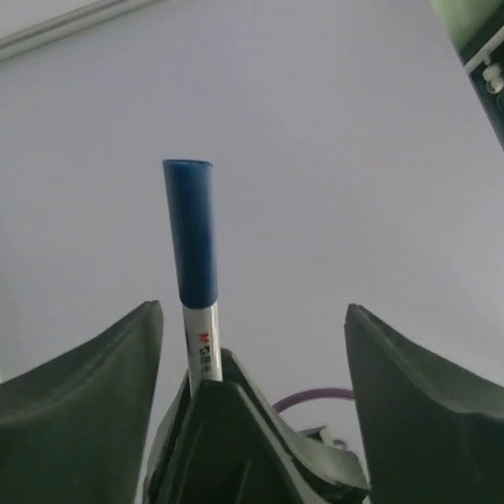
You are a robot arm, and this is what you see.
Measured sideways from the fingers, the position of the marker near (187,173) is 1.5 cm to the left.
